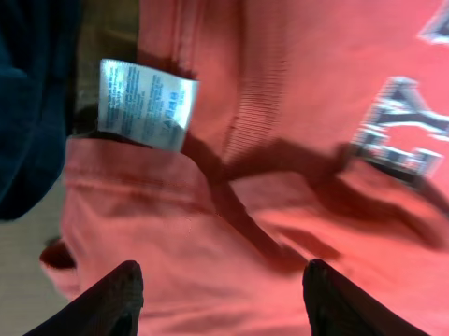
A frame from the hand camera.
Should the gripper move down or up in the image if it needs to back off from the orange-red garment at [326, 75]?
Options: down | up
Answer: down
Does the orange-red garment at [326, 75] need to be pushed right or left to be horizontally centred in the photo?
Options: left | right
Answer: left
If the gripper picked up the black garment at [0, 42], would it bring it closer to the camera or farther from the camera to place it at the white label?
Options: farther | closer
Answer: farther
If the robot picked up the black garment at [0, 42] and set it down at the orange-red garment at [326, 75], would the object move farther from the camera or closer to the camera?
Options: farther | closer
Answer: farther
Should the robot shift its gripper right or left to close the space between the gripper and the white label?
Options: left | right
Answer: left
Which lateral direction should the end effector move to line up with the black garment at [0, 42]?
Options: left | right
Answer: left
